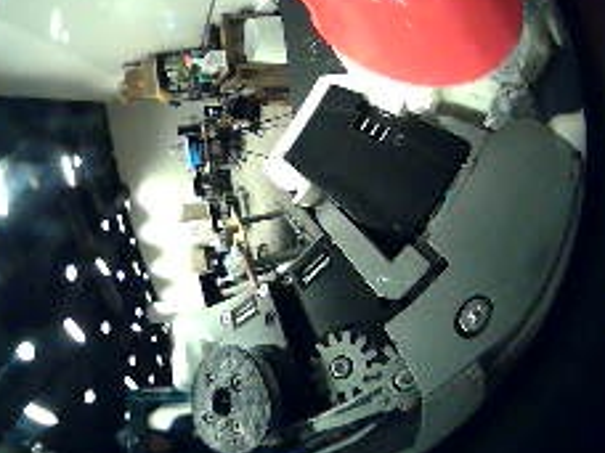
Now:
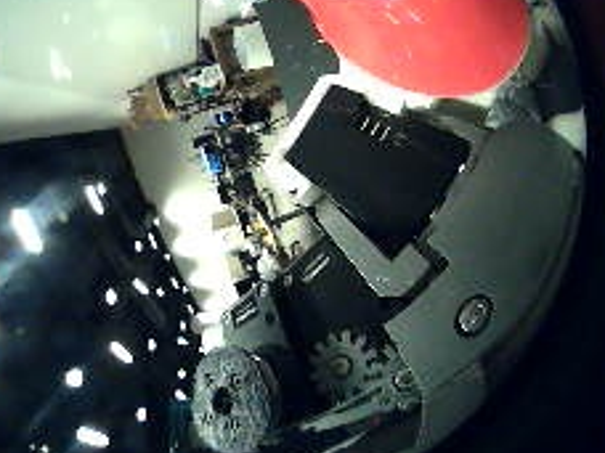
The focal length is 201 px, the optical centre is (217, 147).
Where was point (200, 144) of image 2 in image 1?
[184, 133]
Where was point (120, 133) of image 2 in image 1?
[105, 108]
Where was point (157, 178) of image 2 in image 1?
[135, 160]
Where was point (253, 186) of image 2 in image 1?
[229, 183]
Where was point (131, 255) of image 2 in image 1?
[97, 234]
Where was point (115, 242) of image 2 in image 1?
[83, 218]
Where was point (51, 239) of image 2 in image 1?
[19, 204]
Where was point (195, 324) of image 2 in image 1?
[151, 312]
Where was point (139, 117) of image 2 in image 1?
[130, 93]
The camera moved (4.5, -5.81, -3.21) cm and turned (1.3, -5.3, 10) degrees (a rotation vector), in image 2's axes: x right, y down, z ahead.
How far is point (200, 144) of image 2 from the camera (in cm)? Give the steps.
In image 1: (184, 133)
Lens distortion: small
With the camera's turn undone = (184, 133) rotated by (-1.3, 5.3, -10) degrees = (201, 142)
Shift in y = 142 - 144 = -2 px, too small to triangulate
Depth by eye ≈ 541.5 cm
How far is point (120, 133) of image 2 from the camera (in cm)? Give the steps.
In image 1: (105, 108)
Lens distortion: too large to triangulate
Depth by eye ≈ 662.7 cm
